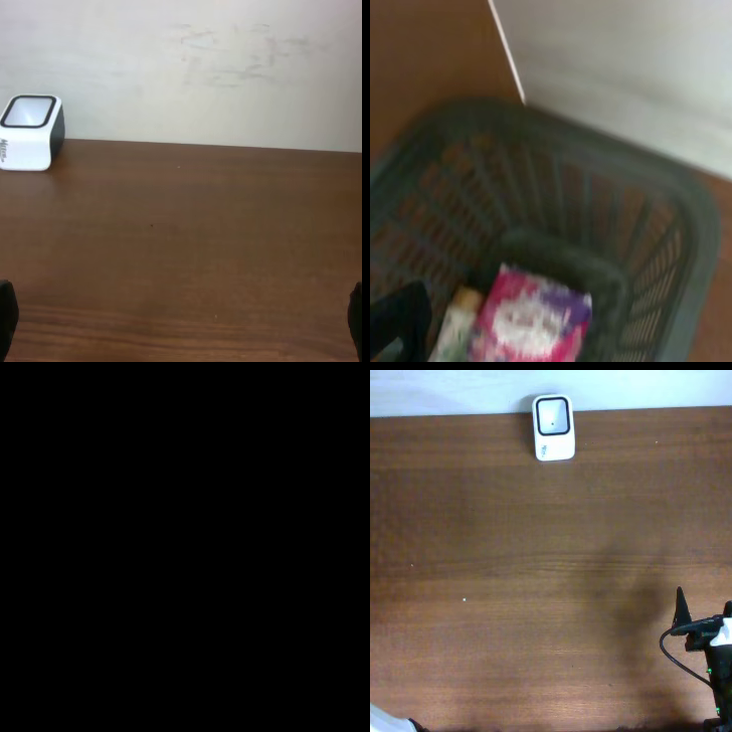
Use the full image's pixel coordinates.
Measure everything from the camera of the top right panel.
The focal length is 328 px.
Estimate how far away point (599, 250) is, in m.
0.487
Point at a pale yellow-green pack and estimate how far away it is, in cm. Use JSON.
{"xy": [456, 322], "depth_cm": 41.8}
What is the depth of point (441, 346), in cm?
40.8
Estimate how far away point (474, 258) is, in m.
0.492
